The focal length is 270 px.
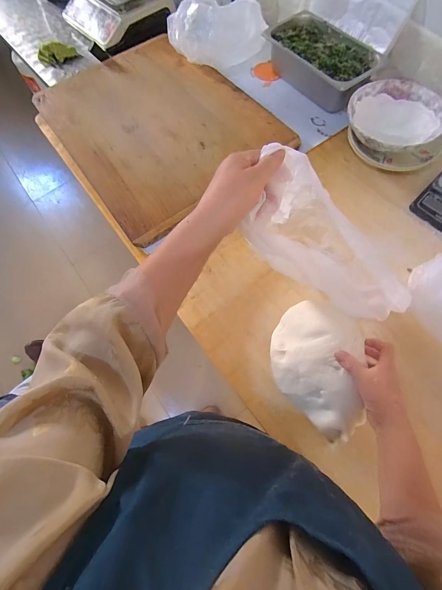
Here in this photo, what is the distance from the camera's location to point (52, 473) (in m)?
0.178

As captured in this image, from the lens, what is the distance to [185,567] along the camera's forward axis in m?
0.164

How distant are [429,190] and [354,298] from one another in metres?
0.368

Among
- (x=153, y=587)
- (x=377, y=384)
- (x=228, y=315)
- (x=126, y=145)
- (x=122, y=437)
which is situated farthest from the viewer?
(x=126, y=145)

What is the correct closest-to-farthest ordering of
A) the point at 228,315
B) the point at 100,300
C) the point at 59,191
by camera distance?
the point at 100,300
the point at 228,315
the point at 59,191

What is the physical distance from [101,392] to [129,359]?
0.037 metres

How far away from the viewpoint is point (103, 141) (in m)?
0.713

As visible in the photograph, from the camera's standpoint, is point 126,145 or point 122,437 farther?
point 126,145

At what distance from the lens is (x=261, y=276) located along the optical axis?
58.4cm

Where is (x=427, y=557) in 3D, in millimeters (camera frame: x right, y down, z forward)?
(207, 263, 275)

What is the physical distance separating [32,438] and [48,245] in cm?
161.2

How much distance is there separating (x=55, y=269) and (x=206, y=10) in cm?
132.5

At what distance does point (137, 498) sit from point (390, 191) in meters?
0.735

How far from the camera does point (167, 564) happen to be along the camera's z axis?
6.38 inches

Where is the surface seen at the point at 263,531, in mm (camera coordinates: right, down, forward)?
(29, 161, 187)

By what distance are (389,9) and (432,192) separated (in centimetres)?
44.6

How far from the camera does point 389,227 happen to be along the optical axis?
0.613m

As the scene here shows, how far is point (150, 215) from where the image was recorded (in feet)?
2.091

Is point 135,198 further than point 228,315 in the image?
Yes

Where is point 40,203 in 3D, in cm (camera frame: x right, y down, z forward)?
(-106.8, -54.3, 162.7)

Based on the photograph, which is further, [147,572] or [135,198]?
[135,198]

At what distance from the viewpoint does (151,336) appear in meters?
0.285

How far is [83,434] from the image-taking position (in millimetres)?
218
